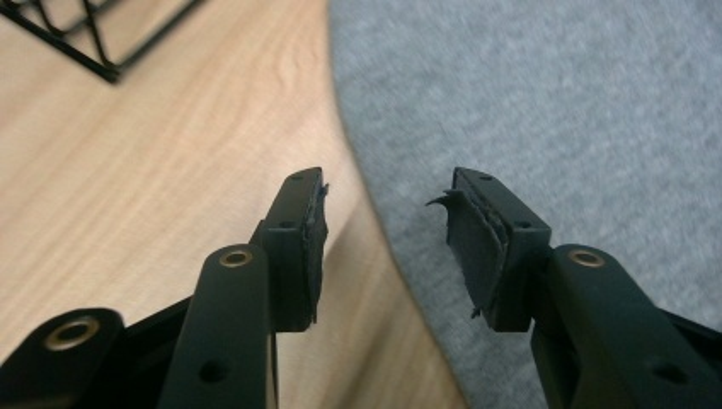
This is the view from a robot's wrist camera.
Which of point <194, 29> or point <664, 152> is the shorter distance from the camera?
Point <664, 152>.
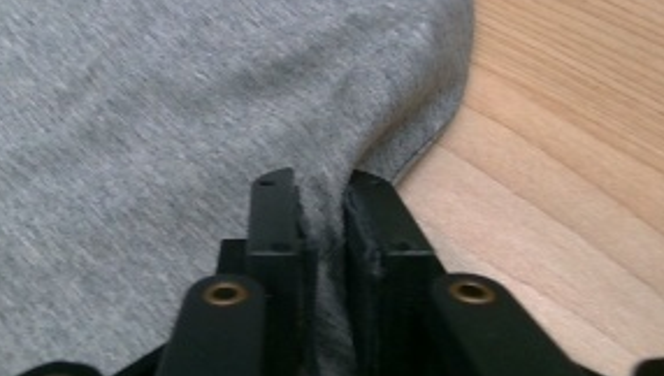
Which of point <486, 42> or point <412, 117> is the shorter distance from the camera?
Point <412, 117>.
